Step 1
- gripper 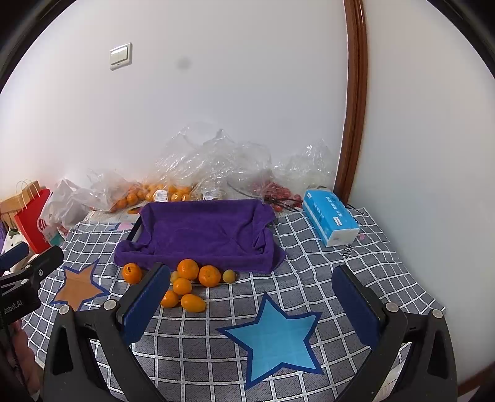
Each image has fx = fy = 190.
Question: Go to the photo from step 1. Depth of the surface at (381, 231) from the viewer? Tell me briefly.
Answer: 0.474 m, roughly.

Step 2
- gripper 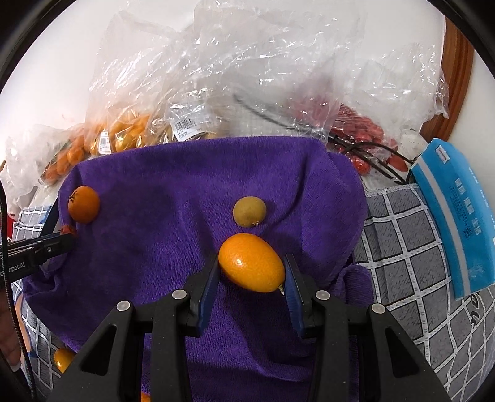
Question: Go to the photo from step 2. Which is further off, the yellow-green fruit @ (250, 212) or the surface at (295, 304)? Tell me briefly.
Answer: Farther: the yellow-green fruit @ (250, 212)

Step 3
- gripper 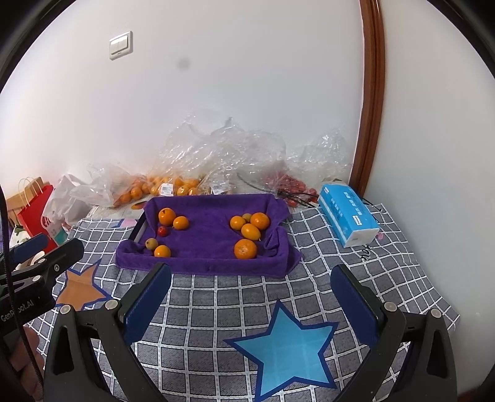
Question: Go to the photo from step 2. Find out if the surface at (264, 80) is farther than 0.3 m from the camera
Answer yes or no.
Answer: no

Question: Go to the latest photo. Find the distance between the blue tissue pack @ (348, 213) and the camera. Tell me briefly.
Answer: The blue tissue pack @ (348, 213) sits about 0.362 m away.

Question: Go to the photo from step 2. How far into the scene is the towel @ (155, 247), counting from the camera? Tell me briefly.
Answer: 0.142 m or so.

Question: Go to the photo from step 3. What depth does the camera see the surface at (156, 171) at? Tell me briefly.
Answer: 0.518 m, roughly.

